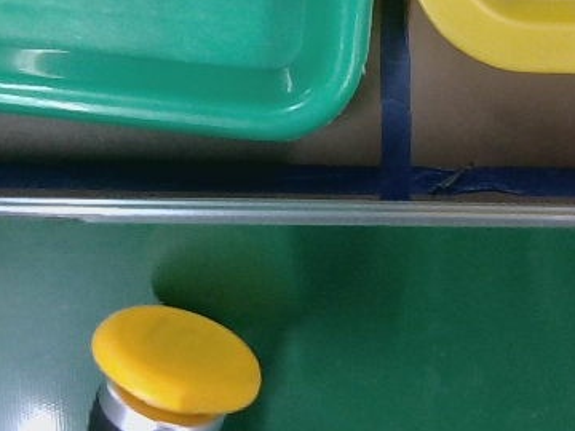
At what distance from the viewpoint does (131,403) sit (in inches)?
7.11

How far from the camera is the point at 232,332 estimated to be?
0.627ft

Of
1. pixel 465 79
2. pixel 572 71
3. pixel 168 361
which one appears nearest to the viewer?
pixel 168 361

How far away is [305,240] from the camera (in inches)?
7.29

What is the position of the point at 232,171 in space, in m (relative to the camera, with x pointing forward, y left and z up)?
(0.253, 0.019, 0.015)

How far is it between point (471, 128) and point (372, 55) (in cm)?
4.1

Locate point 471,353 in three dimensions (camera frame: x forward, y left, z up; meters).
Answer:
(0.186, -0.046, -0.035)

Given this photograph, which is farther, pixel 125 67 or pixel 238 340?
pixel 125 67

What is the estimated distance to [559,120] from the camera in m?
0.24

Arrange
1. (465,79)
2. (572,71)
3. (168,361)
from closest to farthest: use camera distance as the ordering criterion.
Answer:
1. (168,361)
2. (572,71)
3. (465,79)

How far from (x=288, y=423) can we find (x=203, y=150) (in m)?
0.10

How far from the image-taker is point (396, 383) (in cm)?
18.9

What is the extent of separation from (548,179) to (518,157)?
1.2cm

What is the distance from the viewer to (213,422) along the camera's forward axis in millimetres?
184

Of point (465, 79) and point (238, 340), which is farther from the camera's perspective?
point (465, 79)

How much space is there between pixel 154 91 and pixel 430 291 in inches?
4.12

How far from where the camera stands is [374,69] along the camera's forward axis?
0.24 metres

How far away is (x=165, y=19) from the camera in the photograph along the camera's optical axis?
24.2 centimetres

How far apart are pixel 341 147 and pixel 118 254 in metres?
0.09

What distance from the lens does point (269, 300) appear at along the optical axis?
189 millimetres

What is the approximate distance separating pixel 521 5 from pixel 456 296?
0.10m

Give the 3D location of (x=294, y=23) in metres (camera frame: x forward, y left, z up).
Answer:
(0.237, -0.002, 0.062)

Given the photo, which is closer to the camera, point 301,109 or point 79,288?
point 79,288
